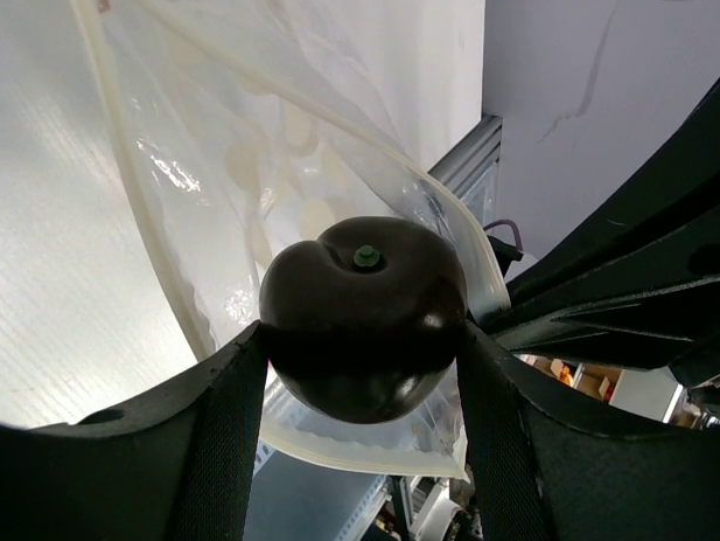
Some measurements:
the zip-top bag at (x=226, y=165) depth ... 33.8 cm
the spot at pixel (x=557, y=166) depth ... 72.6 cm
the spot at pixel (x=634, y=192) depth ... 13.5 cm
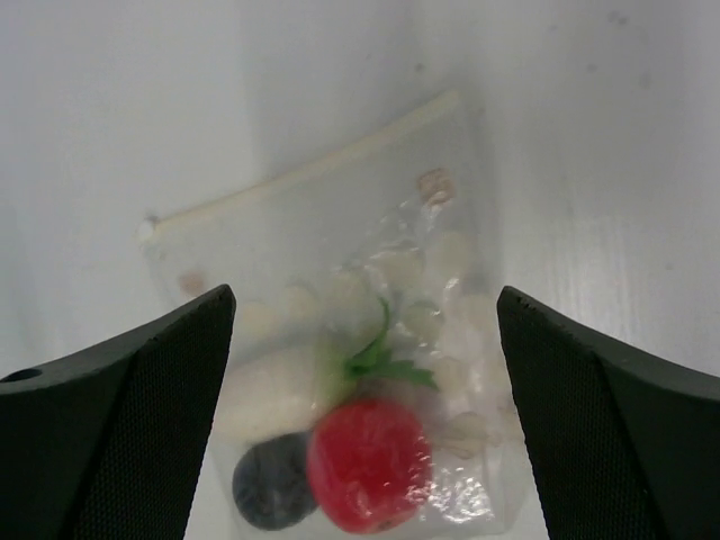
the spot at pixel (x=65, y=195) depth ... 35.7 cm
the zipper at (x=304, y=174) depth ... 30.4 cm
the red ball at (x=369, y=461) depth ... 25.5 cm
